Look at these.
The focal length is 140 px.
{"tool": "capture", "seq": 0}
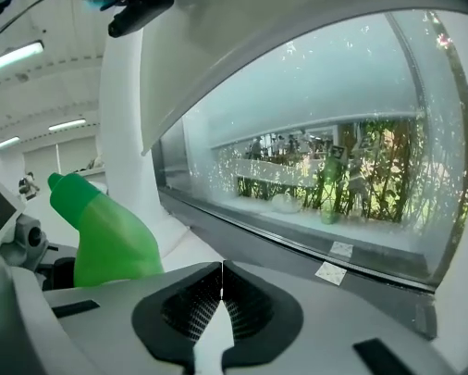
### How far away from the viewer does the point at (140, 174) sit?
56.3 cm

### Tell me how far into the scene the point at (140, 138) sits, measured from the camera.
53.8 cm

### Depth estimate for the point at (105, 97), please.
40.0 cm

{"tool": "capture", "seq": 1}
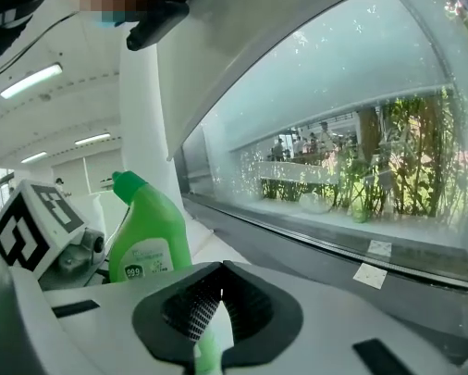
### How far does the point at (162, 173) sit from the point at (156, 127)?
22.4 cm

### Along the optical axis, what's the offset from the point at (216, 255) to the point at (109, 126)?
269.4 cm

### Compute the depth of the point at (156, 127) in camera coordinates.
56.8 cm

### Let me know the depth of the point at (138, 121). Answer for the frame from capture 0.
51.9 cm

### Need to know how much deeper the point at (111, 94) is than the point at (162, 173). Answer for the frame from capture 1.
149.7 cm

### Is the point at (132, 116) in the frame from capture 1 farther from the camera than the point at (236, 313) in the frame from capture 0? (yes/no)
yes

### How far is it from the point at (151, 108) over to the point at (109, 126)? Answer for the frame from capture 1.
441.2 cm

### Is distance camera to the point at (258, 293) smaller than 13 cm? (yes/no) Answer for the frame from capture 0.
yes

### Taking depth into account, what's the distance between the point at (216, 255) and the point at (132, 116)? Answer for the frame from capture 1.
68.7 cm

